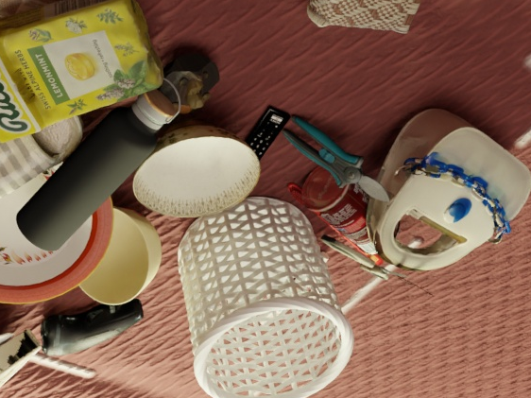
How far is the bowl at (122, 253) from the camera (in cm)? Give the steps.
Edges: (144, 217), (105, 304)
Real span across the line of sight ~ 11.6 cm
Apparent span = sqrt((144 - 105)**2 + (304 - 217)**2) = 95 px
Focal length ~ 870 px
Distance = focal length * real span / apparent span = 870 * 11.6 / 95 = 106.2 cm
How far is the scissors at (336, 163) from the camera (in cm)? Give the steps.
Edges: (284, 129), (389, 201)
Real span across the line of sight ~ 15.0 cm
Apparent span = sqrt((389 - 284)**2 + (201 - 129)**2) = 127 px
Distance = focal length * real span / apparent span = 870 * 15.0 / 127 = 102.8 cm
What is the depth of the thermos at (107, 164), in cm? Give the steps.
Edges: (176, 86), (28, 239)
Real span across the line of sight ~ 22.7 cm
Apparent span = sqrt((176 - 28)**2 + (239 - 86)**2) = 213 px
Distance = focal length * real span / apparent span = 870 * 22.7 / 213 = 92.7 cm
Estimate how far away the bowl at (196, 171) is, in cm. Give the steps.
Edges: (135, 173), (260, 173)
Real span across the line of sight ~ 14.3 cm
Apparent span = 260 - 135 = 125 px
Distance = focal length * real span / apparent span = 870 * 14.3 / 125 = 99.5 cm
